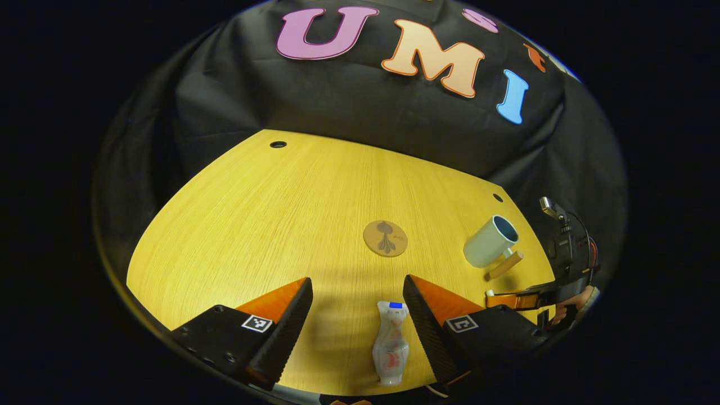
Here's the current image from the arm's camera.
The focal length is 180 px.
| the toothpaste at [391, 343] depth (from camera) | 0.167 m |
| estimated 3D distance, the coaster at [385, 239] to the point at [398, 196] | 0.154 m |
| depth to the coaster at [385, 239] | 0.310 m |
